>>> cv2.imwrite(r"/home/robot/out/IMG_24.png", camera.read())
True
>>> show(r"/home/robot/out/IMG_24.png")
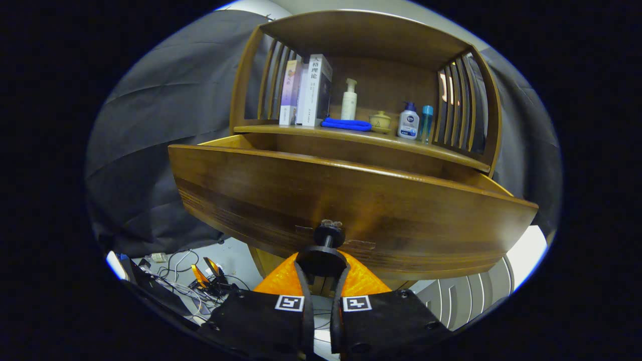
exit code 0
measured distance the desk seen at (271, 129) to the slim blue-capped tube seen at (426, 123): 446 millimeters
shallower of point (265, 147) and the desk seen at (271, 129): The desk seen at (271, 129)
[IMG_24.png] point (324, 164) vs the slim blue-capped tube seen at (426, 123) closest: Point (324, 164)
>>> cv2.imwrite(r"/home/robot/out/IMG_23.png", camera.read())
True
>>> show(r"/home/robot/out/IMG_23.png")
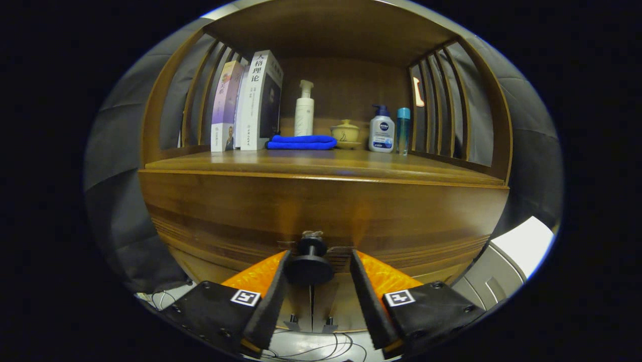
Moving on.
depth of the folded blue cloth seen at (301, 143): 304 millimeters
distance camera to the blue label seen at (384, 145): 367 millimeters
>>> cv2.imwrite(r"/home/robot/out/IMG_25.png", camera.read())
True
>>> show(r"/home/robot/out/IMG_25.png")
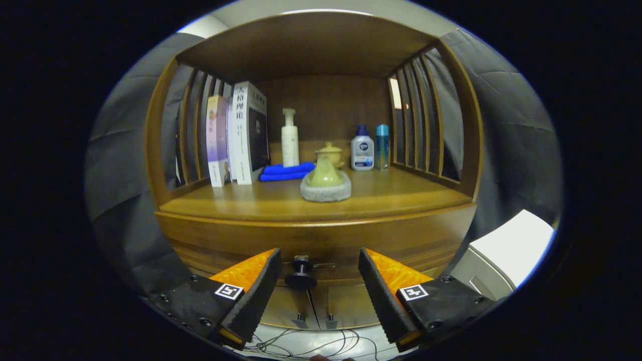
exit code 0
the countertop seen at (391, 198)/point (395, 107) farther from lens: Point (395, 107)
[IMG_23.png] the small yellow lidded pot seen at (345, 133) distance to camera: 361 millimeters
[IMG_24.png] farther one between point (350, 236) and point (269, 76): Point (269, 76)
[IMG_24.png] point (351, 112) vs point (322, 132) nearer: Point (322, 132)
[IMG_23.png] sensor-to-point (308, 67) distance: 395 millimeters
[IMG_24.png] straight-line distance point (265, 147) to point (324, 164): 334 millimeters
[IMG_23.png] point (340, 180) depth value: 126 millimeters
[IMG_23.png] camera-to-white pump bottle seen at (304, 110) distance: 341 millimeters
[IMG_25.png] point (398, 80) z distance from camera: 349 millimeters
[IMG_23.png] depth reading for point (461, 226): 134 millimeters
